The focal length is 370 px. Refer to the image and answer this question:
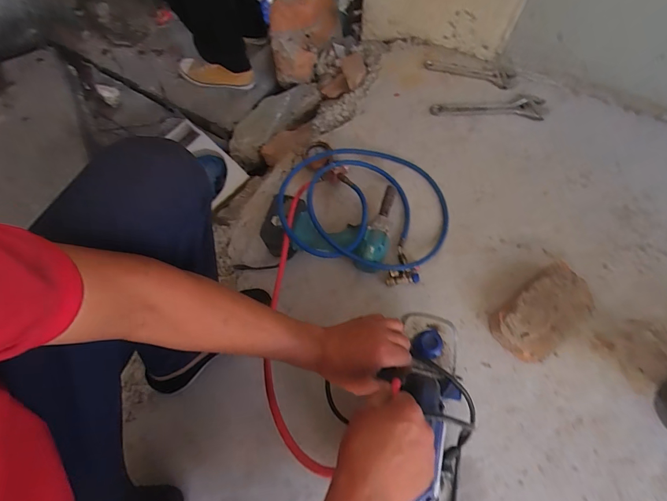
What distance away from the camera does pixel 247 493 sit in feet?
2.134

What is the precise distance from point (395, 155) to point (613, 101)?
1.878ft

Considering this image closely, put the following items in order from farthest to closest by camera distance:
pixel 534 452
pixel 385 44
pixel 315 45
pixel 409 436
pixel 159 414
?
pixel 315 45 > pixel 385 44 > pixel 159 414 > pixel 534 452 > pixel 409 436

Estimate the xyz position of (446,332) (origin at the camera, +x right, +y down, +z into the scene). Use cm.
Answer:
(17.7, 12.6, 58.0)

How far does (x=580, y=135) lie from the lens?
873 millimetres

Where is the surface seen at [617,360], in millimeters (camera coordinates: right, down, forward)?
(529, 203, 693)

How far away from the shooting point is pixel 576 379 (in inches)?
27.07

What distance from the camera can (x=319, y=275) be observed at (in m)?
0.788

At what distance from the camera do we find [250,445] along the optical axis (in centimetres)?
67.7

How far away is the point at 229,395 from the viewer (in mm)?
704

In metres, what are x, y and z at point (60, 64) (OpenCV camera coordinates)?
(-1.013, -0.693, 1.332)

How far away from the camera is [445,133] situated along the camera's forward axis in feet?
3.008

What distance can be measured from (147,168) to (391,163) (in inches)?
24.52

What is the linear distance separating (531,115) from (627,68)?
0.750 feet

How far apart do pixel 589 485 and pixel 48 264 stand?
0.820 m

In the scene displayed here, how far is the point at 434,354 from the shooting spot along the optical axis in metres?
0.537

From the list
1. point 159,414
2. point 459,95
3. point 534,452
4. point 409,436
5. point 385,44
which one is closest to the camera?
point 409,436

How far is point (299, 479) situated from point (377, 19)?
49.47 inches

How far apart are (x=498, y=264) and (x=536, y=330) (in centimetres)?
16.2

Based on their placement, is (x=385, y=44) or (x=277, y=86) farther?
(x=277, y=86)

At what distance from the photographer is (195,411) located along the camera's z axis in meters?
0.709

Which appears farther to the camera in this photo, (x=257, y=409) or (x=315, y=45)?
(x=315, y=45)
